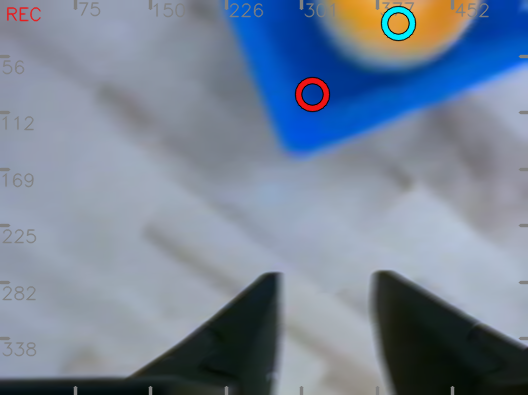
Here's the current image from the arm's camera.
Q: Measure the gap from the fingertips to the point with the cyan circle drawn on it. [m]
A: 0.146 metres
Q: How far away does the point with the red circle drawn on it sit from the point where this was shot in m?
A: 0.230 metres
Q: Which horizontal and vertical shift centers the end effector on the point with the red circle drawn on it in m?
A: 0.002 metres left, 0.044 metres up
